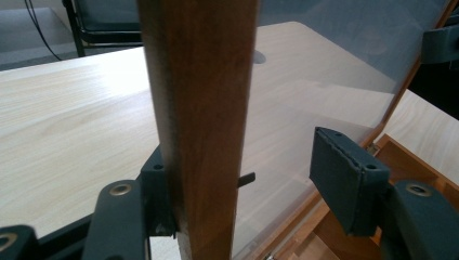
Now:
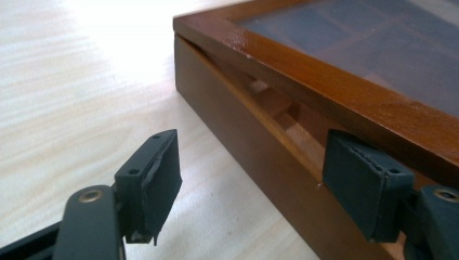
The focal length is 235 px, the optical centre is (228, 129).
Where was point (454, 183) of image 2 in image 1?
on the gripper
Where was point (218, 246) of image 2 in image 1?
out of view
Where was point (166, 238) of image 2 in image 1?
out of view
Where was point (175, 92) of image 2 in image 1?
out of view
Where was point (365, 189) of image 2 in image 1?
on the gripper
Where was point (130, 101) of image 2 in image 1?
out of view
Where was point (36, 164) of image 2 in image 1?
out of view
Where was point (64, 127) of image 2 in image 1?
out of view
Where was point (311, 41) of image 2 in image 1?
out of view
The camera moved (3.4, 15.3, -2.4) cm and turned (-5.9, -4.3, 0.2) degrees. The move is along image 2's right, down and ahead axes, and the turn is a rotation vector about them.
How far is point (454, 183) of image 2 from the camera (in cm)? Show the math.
Same point in image 1: it moves with the camera, so can't triangulate
Depth by eye ~ 6.2 cm
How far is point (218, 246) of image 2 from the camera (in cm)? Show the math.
Same point in image 1: out of view, so can't triangulate
Depth by eye ~ 12.9 cm
